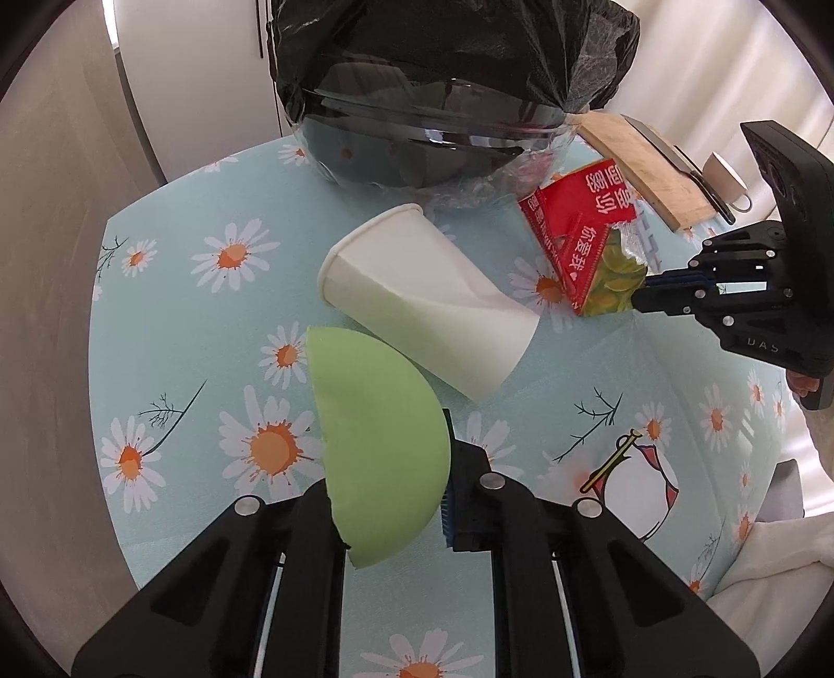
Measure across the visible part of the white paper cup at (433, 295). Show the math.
Real span ≈ 8.9 cm
Endpoints: (346, 236), (522, 355)
Apparent span = √((522 - 346)² + (355 - 236)²) = 212 px
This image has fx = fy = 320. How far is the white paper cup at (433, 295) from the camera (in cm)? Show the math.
Depth = focal length × real span / apparent span = 320 × 8.9 / 212 = 13.4 cm
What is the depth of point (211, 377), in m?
0.159
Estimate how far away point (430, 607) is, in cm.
12.3
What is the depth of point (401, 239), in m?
0.138
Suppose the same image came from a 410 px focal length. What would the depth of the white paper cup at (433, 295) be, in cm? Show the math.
Depth = focal length × real span / apparent span = 410 × 8.9 / 212 = 17.2 cm
